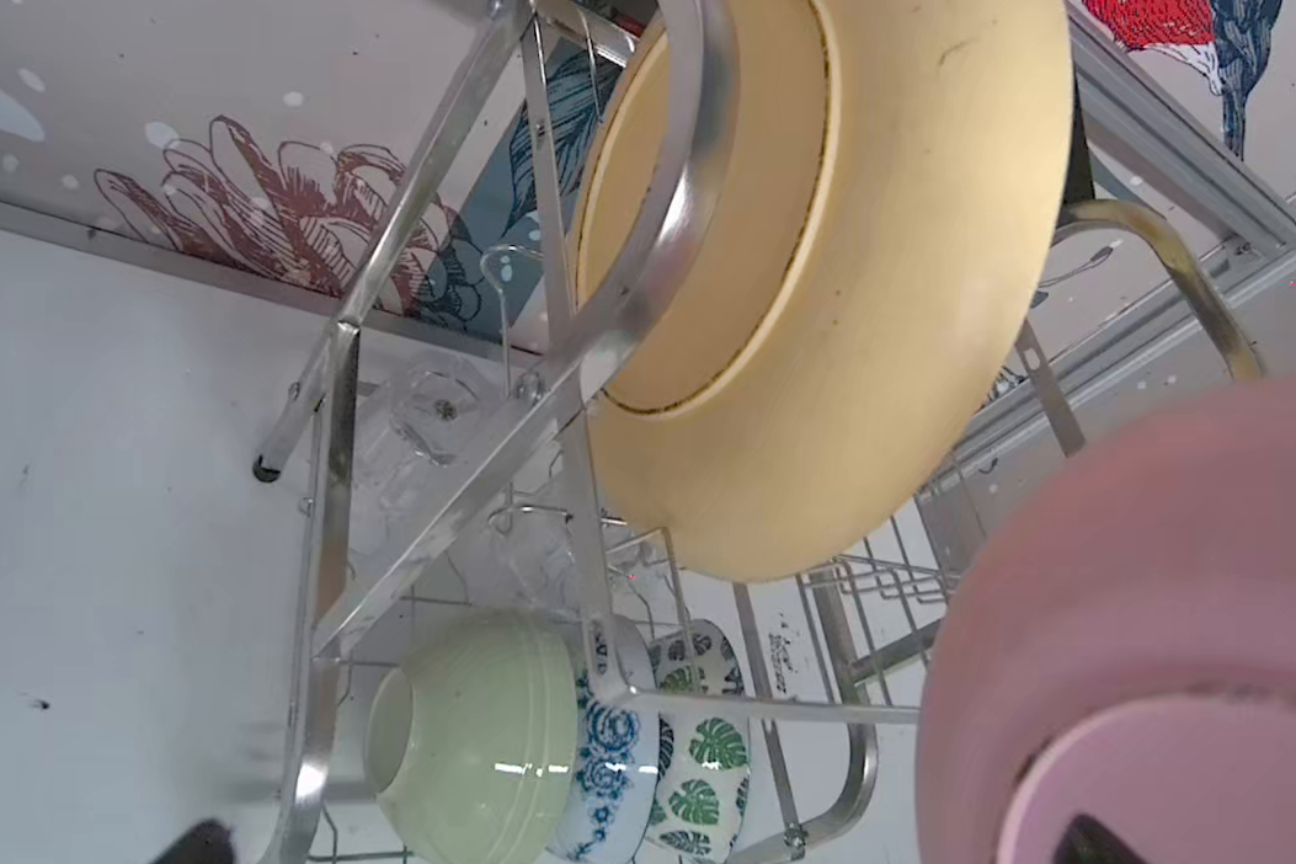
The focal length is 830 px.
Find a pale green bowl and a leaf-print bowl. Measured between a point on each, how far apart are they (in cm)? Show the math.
Pale green bowl: pixel (476, 714), depth ≈ 35.7 cm
Leaf-print bowl: pixel (705, 750), depth ≈ 41.4 cm
Gap in the image plane ≈ 11.0 cm
Depth gap = 41.4 - 35.7 = 5.7 cm
Total distance = sqrt(gap in the image plane^2 + depth gap^2) = sqrt(11.0^2 + 5.7^2) = 12.4 cm
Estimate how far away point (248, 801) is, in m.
0.414
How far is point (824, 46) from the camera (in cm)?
19.7
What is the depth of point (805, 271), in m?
0.187
